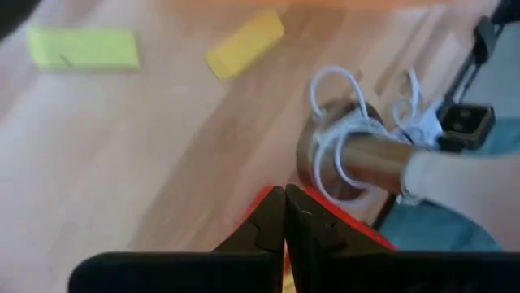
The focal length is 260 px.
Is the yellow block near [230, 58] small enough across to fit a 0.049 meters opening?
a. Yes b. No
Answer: a
